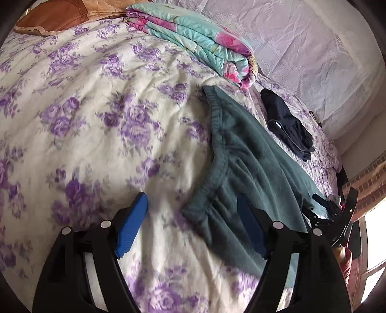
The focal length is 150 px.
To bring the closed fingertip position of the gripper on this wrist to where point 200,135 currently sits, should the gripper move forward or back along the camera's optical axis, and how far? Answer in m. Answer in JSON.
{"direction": "forward", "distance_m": 0.043}

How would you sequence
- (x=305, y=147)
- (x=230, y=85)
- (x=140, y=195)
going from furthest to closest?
(x=305, y=147), (x=230, y=85), (x=140, y=195)

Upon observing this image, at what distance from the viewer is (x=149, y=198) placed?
0.106 meters

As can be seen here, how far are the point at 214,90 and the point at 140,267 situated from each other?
249mm

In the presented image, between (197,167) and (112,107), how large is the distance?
0.344 ft

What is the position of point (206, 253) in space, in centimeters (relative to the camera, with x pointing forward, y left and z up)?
(10.1, -1.2, -7.7)

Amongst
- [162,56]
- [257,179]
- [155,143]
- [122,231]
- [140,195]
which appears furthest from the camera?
[162,56]

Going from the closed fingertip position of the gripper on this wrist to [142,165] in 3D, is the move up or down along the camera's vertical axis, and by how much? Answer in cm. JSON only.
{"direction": "up", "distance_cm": 2.9}

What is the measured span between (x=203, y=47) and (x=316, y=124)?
0.787 m

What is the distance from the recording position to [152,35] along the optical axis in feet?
0.909

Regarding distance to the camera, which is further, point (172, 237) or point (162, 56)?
point (162, 56)

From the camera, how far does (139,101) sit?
15.2cm

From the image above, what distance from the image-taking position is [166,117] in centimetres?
16.4

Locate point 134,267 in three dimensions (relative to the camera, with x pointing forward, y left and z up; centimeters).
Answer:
(7.1, 3.7, -7.1)

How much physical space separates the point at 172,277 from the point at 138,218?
0.169 feet

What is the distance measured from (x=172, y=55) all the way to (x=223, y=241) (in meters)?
0.330

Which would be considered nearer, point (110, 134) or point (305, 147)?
point (110, 134)

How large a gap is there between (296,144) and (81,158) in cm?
51.2

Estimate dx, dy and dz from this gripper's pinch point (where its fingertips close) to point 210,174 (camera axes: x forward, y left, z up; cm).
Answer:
(0.9, -1.8, 1.9)

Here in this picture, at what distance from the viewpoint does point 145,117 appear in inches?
5.76

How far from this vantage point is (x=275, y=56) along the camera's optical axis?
53.7 centimetres

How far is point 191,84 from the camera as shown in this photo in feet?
0.751

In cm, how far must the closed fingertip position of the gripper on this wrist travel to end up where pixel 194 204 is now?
1.2

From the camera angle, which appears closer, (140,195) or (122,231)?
(122,231)

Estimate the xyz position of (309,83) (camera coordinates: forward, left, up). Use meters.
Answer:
(0.533, -0.635, 0.404)

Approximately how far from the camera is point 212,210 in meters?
0.120

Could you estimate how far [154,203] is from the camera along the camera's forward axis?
0.351 ft
